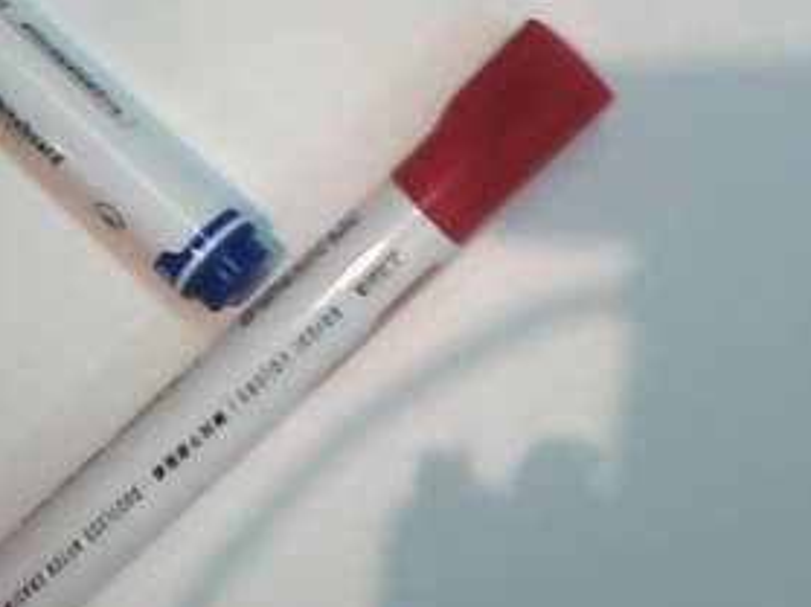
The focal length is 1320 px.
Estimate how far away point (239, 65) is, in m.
0.21
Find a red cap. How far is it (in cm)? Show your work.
Pixel: (536, 97)
Endpoints: (421, 209), (577, 53)
Span in the image = sqrt((577 - 421)**2 + (209 - 53)**2) = 221 px
Physical span ~ 3.1 cm
Depth = focal length * physical span / span in the image = 1320 * 3.1 / 221 = 18.5 cm
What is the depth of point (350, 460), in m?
0.20
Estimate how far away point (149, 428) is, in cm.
20.2
